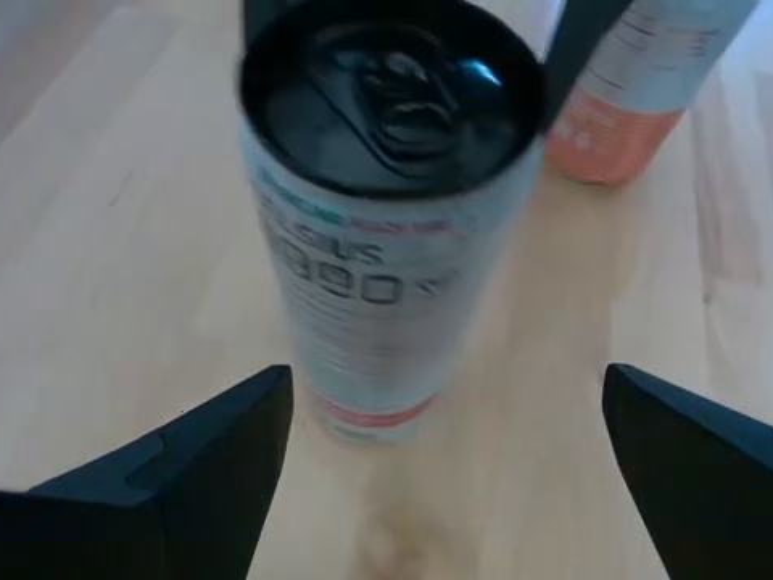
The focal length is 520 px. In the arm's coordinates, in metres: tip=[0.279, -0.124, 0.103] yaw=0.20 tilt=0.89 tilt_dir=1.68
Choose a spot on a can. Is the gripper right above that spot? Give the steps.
Can: at (390, 210)
Where the gripper would land: (391, 488)
Gap right in the picture ≈ -0.015 m
Gap up in the picture ≈ 0.018 m
Picture right, in the arm's axes = (cos(yaw), sin(yaw)) = (cos(0.20), sin(0.20)) = (0.980, 0.199)
Picture up, in the arm's axes = (-sin(yaw), cos(yaw)) = (-0.199, 0.980)
Move = gap right * picture right + gap up * picture up = -0.015 * (0.980, 0.199) + 0.018 * (-0.199, 0.980) = (-0.018, 0.015) m
New position = tip + move = (0.279, -0.124) + (-0.018, 0.015) = (0.261, -0.109) m
Distance to move = sqrt((-0.018)^2 + 0.015^2) = 0.023 m
Lined up (within 0.02 m)? 0.023 >= 0.02, so no
